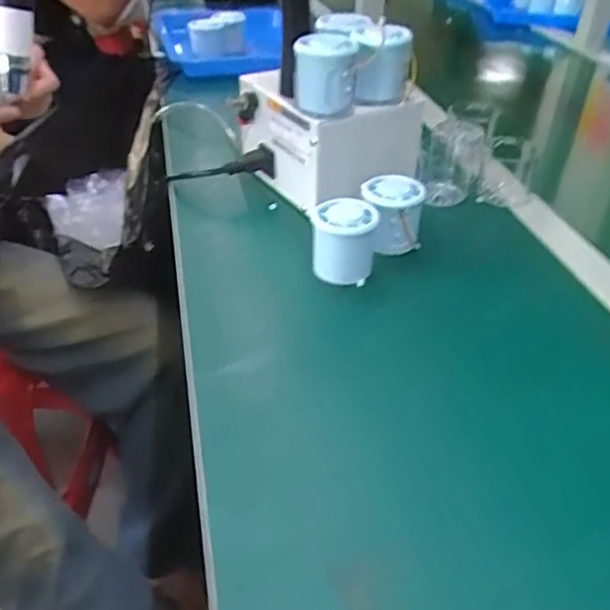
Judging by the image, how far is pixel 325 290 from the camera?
0.567 meters

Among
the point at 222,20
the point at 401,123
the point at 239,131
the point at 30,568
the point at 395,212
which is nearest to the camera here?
the point at 395,212

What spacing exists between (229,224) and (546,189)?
3.235ft

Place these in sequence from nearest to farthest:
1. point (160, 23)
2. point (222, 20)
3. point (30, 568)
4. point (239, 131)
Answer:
point (239, 131) < point (30, 568) < point (222, 20) < point (160, 23)

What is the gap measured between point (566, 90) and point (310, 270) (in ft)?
3.112

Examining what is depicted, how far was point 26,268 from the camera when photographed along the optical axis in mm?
876

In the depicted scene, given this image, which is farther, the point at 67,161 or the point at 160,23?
the point at 160,23

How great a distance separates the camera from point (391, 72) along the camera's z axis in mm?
602

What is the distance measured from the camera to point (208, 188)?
0.683 m

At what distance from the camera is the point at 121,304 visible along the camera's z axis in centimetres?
88.7

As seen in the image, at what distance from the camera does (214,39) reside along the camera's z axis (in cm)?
109.8

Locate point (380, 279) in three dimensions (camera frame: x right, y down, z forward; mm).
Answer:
(67, -23, 565)

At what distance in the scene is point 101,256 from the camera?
910mm

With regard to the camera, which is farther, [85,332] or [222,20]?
[222,20]

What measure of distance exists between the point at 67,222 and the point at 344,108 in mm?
589

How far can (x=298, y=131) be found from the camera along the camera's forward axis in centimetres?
61.5

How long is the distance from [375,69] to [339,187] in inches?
4.84

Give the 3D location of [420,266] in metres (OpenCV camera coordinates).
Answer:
(0.107, -0.036, 0.589)

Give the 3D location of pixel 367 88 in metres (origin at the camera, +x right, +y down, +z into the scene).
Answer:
(0.059, -0.204, 0.596)

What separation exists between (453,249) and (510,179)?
0.136 meters

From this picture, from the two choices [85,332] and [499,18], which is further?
[499,18]

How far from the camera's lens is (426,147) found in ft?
2.293

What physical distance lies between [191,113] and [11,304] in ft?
1.163
